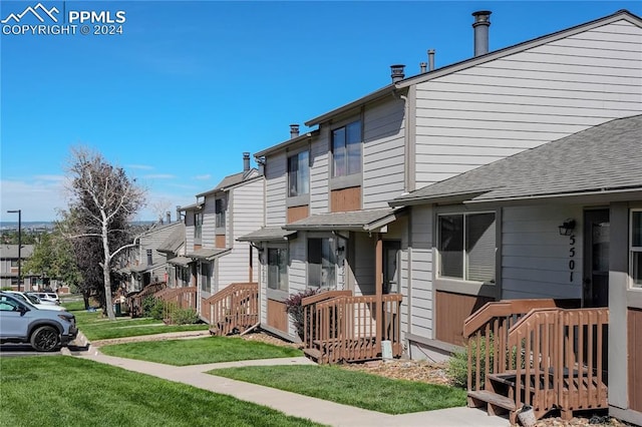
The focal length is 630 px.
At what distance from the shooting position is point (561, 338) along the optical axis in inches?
306

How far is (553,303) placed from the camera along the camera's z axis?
29.9ft

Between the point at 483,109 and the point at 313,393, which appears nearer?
the point at 313,393

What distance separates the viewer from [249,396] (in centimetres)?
1023

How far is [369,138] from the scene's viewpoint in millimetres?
14734

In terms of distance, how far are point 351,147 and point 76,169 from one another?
24.8 metres

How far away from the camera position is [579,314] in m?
7.83

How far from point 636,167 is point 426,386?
4578 millimetres

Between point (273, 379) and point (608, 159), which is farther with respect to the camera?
point (273, 379)

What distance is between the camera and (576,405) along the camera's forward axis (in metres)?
7.70

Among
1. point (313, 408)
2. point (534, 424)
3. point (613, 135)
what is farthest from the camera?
point (613, 135)

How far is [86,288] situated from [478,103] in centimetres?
3633

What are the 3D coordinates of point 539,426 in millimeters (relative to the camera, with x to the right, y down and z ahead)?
(2585, 2526, 7520)

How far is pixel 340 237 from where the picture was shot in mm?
15125

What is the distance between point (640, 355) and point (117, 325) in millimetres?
25985

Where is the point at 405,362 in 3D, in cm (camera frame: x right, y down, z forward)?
(174, 306, 1304)

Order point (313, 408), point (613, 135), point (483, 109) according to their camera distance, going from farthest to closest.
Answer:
point (483, 109) → point (613, 135) → point (313, 408)

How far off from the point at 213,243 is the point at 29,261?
187 ft

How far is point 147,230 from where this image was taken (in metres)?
49.4

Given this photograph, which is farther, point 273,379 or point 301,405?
point 273,379

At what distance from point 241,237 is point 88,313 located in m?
25.1

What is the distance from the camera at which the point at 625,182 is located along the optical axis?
7410 millimetres

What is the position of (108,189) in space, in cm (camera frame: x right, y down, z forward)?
(-1205, -134, 3603)
